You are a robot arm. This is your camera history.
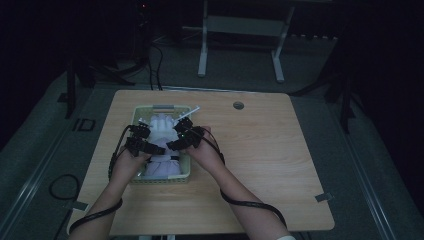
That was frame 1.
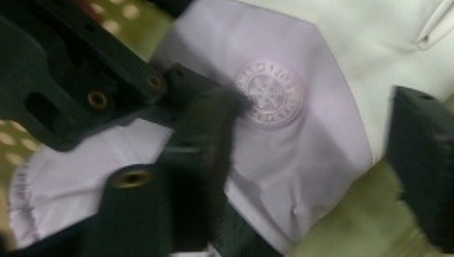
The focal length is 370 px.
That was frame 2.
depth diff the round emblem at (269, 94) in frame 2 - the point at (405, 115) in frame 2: 4.8 centimeters
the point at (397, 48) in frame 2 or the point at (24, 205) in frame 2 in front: the point at (397, 48) in frame 2
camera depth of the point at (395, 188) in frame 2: 17.4 centimeters
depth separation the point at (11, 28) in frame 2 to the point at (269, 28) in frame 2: 4.1 centimeters
